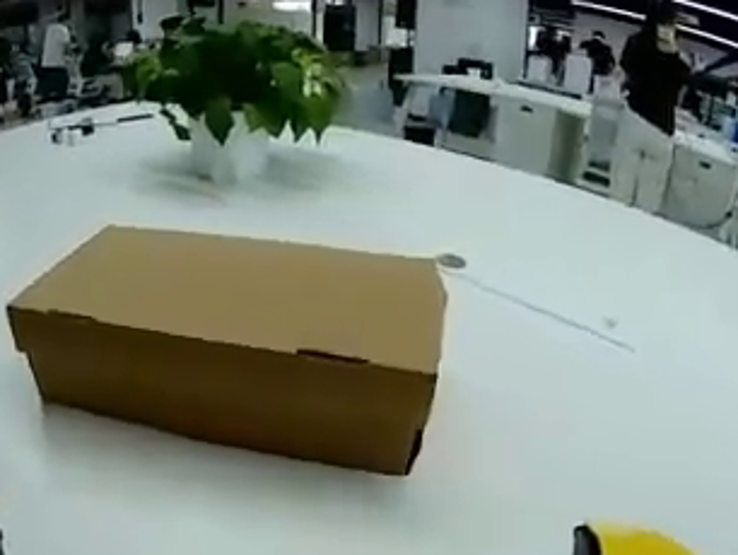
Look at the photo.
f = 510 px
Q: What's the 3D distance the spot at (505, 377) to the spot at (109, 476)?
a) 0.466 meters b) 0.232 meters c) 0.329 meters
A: c
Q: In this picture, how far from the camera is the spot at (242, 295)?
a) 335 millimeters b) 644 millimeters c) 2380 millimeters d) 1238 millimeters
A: a
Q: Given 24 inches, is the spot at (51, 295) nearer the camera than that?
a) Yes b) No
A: a
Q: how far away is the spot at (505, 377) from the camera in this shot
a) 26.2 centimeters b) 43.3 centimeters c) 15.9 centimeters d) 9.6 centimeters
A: b
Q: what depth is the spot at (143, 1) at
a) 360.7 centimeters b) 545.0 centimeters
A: b
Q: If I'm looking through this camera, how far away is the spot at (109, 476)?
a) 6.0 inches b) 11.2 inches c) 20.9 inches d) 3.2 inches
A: b
